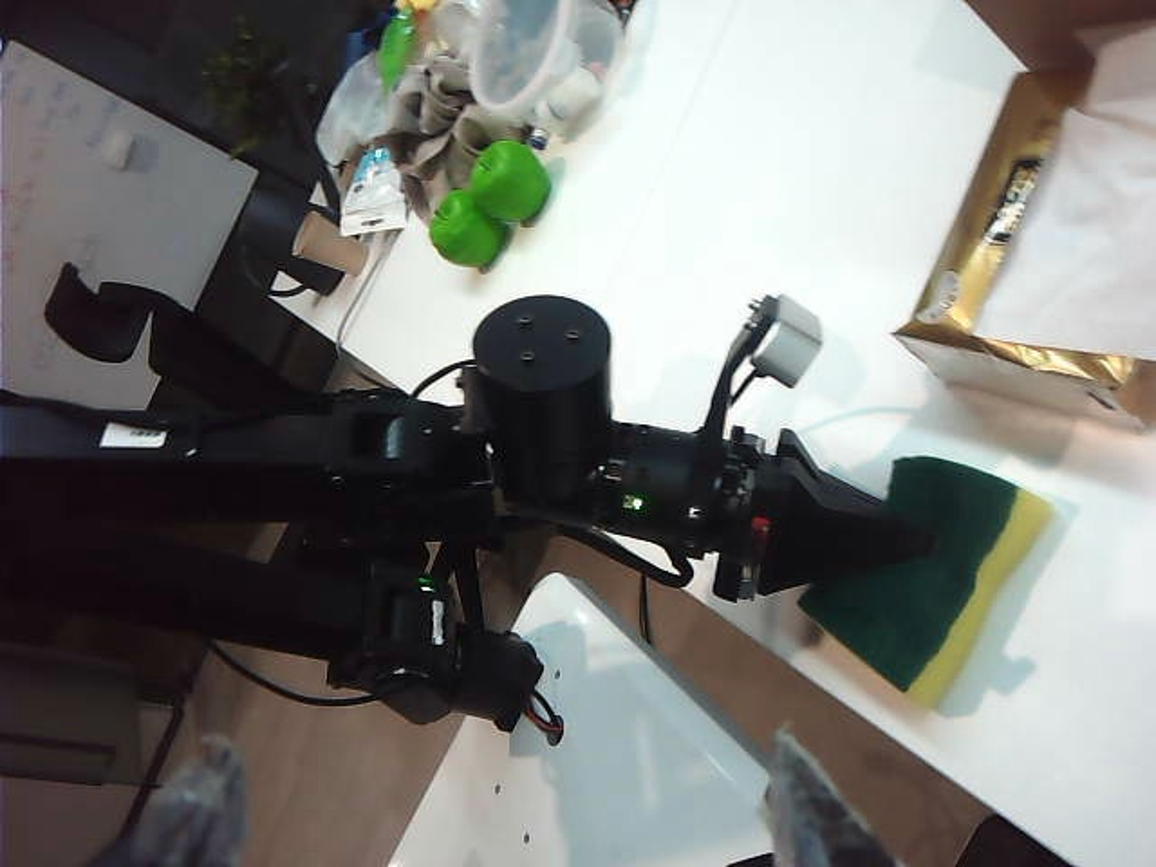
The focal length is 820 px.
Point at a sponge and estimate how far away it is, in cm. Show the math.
Pixel: (909, 618)
Endpoints: (864, 659), (987, 474)
Apparent size = √((987 - 864)² + (659 - 474)²) = 222 px
Physical size ≈ 9.7 cm
Depth = focal length × physical size / apparent size = 820 × 9.7 / 222 = 35.8 cm
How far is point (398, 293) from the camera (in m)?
1.164
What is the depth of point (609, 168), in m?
0.785
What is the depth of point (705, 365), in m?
0.575
